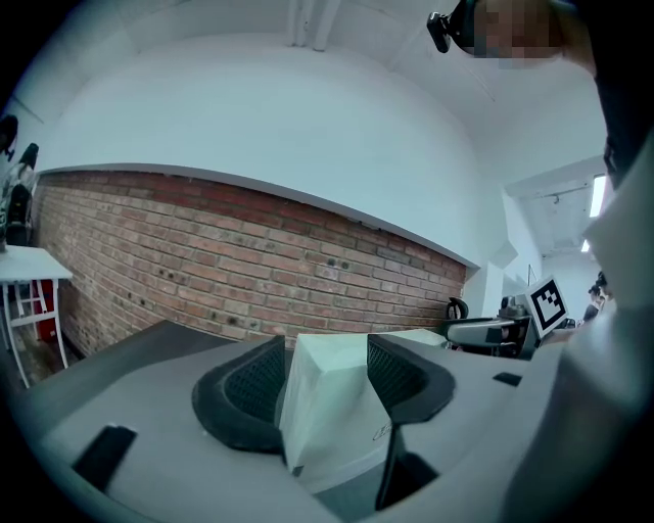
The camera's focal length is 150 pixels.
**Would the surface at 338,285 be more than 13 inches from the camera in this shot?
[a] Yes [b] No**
[a]

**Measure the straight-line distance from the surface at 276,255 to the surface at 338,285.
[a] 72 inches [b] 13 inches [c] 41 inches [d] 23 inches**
[b]

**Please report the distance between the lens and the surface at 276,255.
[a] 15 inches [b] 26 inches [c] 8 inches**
[b]

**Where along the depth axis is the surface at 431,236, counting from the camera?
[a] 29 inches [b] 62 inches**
[a]

